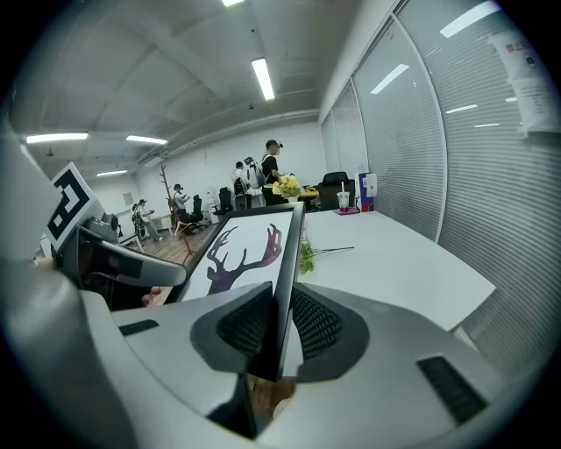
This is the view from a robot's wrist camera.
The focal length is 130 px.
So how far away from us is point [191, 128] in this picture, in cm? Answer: 310 cm
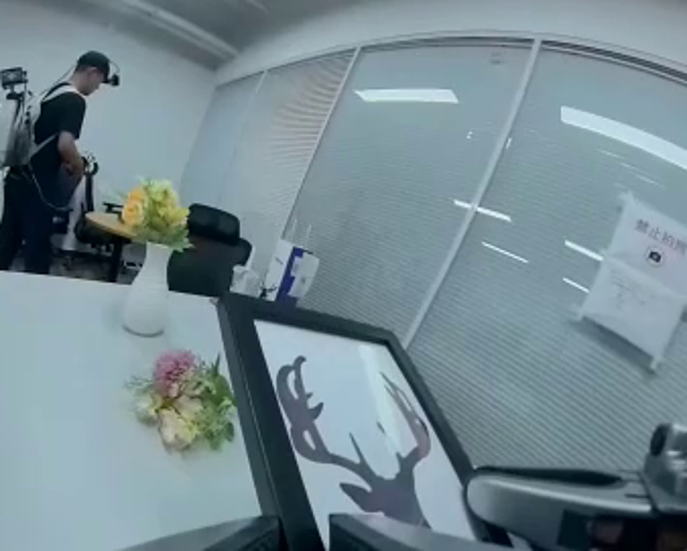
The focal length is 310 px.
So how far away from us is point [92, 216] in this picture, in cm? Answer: 185 cm
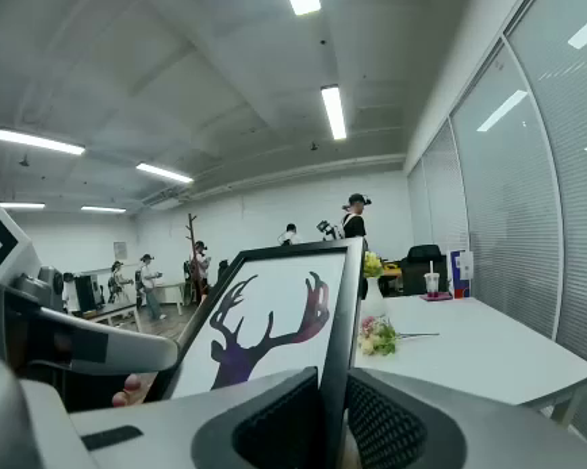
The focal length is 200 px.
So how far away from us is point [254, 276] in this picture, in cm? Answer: 19 cm
